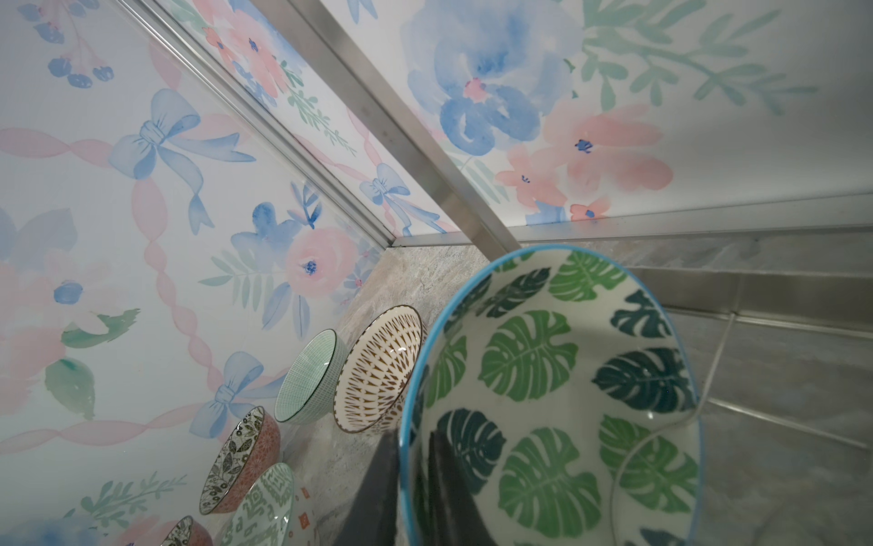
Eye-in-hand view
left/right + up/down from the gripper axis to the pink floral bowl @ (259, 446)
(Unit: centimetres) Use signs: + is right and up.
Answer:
[-17.9, -24.9]
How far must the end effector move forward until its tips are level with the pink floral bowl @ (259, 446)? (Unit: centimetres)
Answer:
17.8
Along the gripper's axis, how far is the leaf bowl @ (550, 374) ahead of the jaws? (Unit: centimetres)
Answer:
4.0
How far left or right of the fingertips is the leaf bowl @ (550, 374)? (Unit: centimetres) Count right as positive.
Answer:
+6.2
